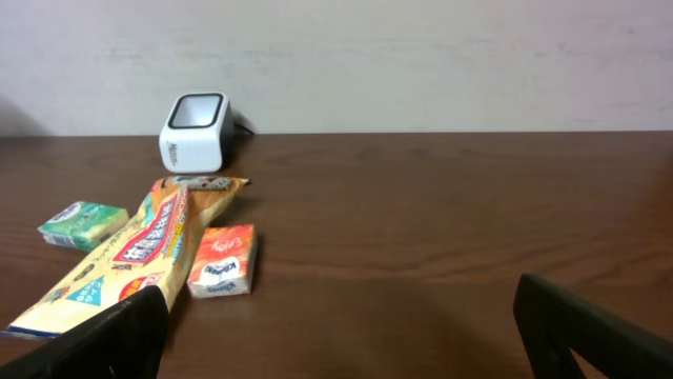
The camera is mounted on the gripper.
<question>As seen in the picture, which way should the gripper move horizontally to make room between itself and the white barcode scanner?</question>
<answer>Right.</answer>
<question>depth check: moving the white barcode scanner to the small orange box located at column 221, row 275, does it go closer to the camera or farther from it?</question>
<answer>Closer.</answer>
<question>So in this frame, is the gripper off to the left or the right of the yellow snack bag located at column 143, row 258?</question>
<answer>Right.</answer>
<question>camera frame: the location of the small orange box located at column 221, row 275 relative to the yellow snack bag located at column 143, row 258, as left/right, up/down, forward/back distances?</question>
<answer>7.3 centimetres to the right, 1.2 centimetres down, 1.1 centimetres back.</answer>
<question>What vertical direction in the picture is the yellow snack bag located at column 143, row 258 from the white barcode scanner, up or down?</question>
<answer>Down.</answer>
